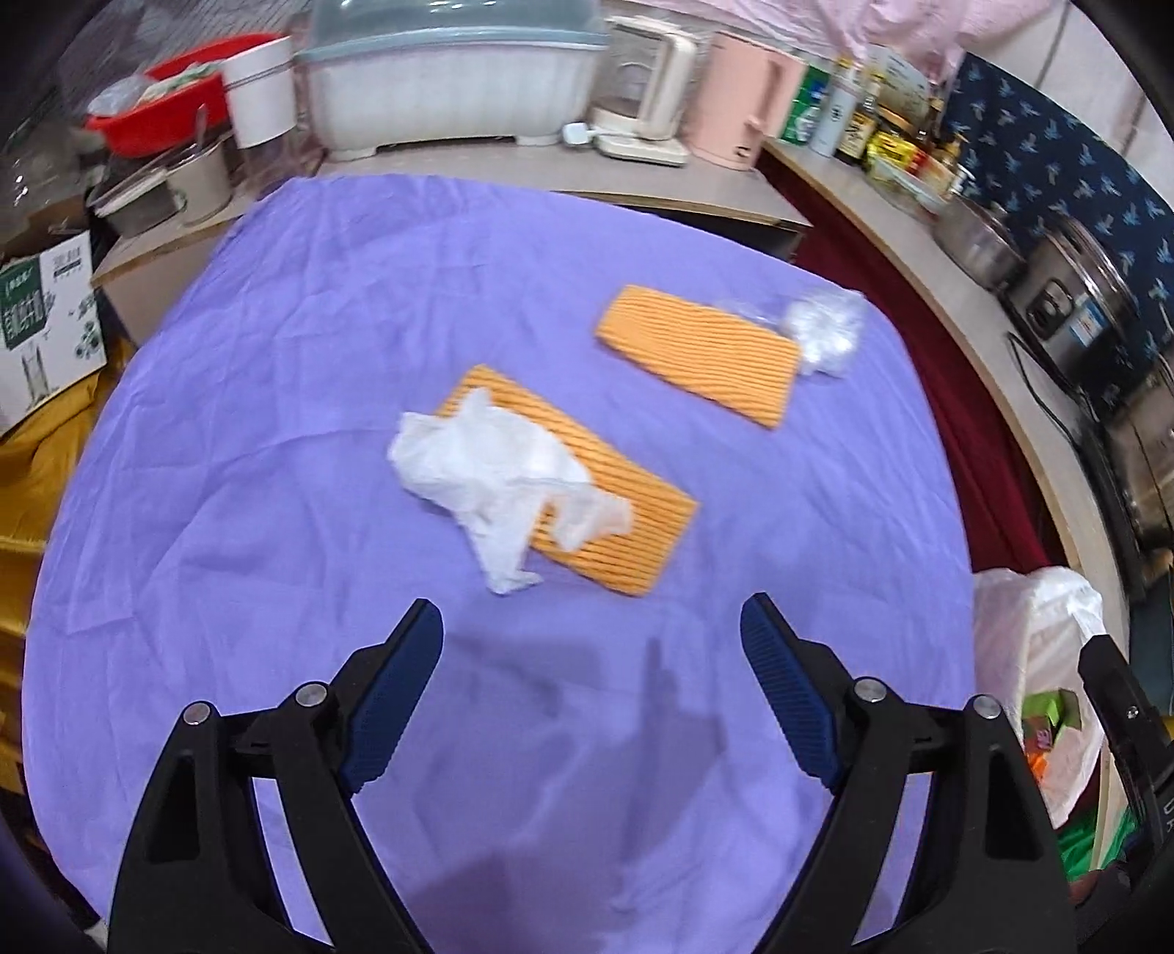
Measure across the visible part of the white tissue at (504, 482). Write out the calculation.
True size ≈ 5.7 cm
Edges: (458, 521), (558, 438)
Size in pixels = √((558 − 458)² + (521 − 438)²) = 130 px
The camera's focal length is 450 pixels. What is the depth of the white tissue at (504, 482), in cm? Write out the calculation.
Distance from the camera = focal length × true size / size in pixels = 450 × 5.7 / 130 = 19.7 cm
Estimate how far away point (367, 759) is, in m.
0.062
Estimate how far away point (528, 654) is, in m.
0.184
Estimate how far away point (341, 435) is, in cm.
21.3
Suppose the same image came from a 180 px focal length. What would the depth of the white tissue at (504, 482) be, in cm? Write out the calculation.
Distance from the camera = focal length × true size / size in pixels = 180 × 5.7 / 130 = 7.9 cm
